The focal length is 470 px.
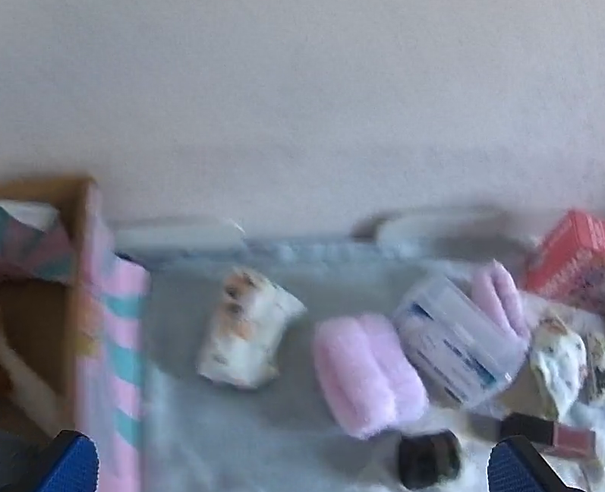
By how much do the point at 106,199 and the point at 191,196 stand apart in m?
0.053

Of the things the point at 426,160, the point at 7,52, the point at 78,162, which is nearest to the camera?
the point at 7,52

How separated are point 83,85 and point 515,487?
0.772 feet

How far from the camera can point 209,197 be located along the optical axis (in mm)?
292

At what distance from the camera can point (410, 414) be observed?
0.253m

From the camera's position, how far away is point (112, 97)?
0.215 meters

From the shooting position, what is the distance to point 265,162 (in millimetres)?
284

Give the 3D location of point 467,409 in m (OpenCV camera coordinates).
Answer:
(0.109, 0.102, 0.276)

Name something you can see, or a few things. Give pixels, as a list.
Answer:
- red carton (597, 264)
- cardboard box (82, 371)
- pink fluffy roll (365, 383)
- clear blue-labelled case (454, 340)

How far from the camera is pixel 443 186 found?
1.142ft

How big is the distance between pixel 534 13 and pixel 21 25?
0.901ft

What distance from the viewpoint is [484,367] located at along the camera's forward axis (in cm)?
27.0

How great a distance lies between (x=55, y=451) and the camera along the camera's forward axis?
0.275 feet

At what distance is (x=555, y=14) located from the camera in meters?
0.239

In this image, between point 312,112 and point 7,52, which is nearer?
point 7,52

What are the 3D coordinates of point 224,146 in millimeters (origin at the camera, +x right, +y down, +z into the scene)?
(-45, -59, 266)

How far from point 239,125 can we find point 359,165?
90mm

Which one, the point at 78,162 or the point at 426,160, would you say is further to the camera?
the point at 426,160
